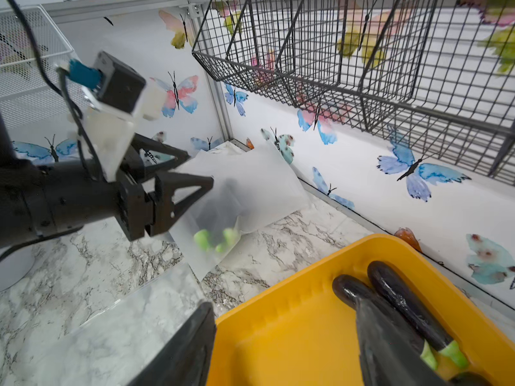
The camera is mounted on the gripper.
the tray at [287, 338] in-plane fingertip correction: Right: 1 cm, down: 26 cm.
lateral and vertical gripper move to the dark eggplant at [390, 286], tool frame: Right: 17 cm, down: 19 cm.
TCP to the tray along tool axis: 14 cm.
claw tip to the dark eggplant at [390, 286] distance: 31 cm.
